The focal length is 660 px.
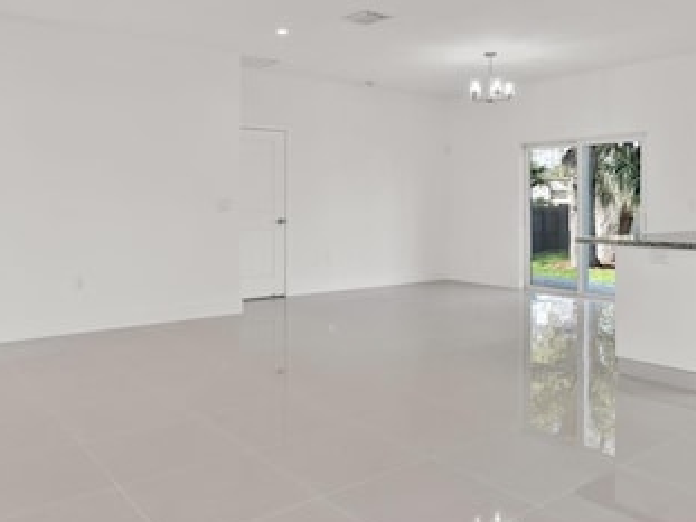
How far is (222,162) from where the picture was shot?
6856 mm

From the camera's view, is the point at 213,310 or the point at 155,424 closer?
the point at 155,424

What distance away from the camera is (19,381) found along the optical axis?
15.1 feet

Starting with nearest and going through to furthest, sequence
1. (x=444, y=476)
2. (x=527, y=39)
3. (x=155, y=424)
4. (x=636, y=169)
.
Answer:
(x=444, y=476) < (x=155, y=424) < (x=527, y=39) < (x=636, y=169)

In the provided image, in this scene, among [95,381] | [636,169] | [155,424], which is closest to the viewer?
[155,424]

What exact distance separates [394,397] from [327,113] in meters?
5.22

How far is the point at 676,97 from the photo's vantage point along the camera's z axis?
687cm

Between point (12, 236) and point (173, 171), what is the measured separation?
1.53 m

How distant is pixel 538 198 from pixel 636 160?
152cm

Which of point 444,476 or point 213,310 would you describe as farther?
point 213,310

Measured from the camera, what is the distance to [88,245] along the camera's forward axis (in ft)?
20.2

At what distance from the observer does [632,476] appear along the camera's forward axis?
115 inches

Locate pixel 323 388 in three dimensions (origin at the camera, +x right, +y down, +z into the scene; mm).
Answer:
(-145, 799, 4333)

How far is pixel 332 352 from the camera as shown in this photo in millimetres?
5320

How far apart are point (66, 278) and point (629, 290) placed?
15.5 ft

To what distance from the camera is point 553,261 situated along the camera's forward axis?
8.77m

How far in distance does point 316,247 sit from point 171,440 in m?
5.25

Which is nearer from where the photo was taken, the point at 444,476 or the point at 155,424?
the point at 444,476

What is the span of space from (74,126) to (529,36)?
14.0 feet

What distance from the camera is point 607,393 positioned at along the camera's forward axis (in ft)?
13.7

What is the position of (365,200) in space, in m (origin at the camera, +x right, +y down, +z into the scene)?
(0.26, -0.85, 8.98)

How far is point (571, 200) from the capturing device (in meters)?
8.42

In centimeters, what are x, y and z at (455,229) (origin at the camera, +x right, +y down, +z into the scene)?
(161, -49, 969)
